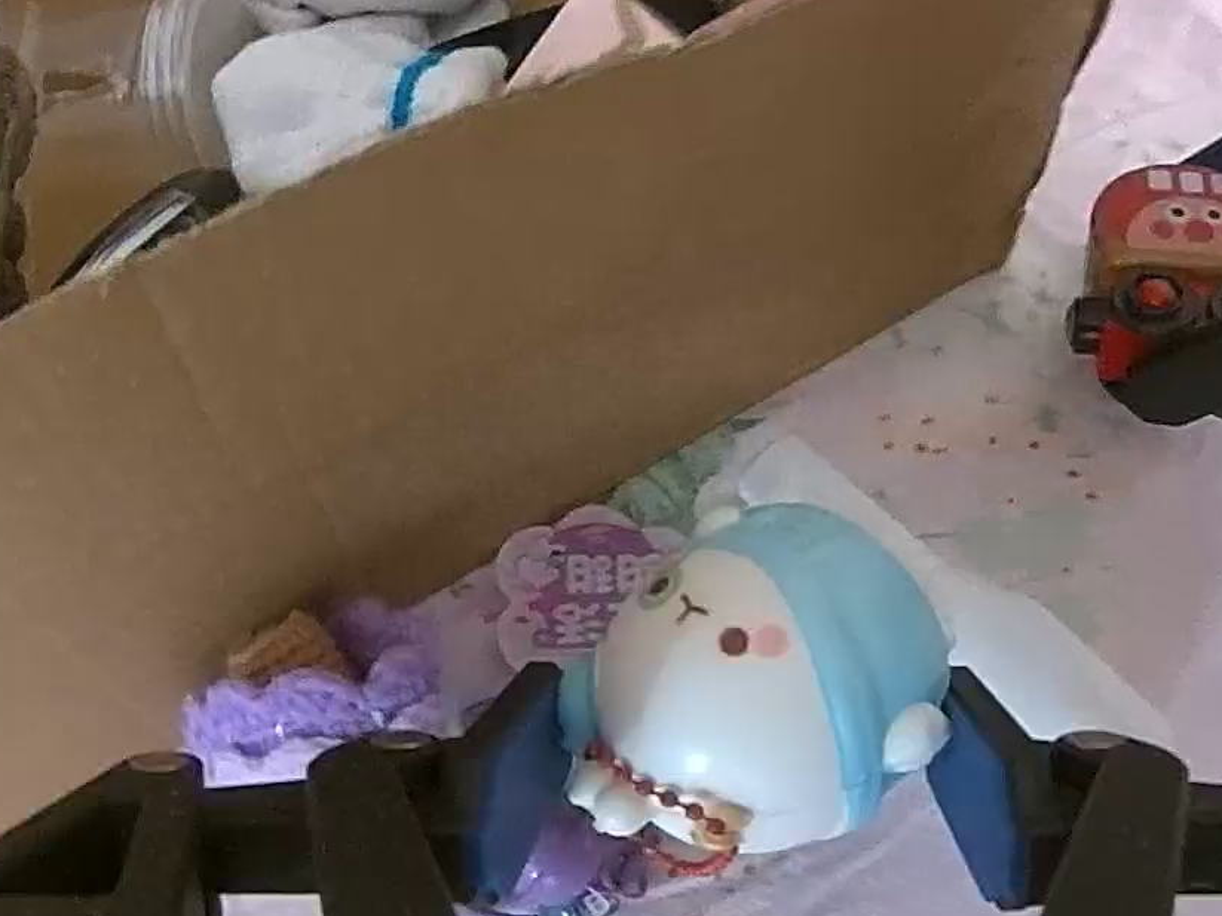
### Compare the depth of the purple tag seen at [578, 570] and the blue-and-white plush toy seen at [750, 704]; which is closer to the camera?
The blue-and-white plush toy is closer to the camera.

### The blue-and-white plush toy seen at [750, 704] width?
Looks like 4.7 cm.

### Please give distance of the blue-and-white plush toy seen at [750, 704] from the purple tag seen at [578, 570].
About 8.3 cm, straight-line.

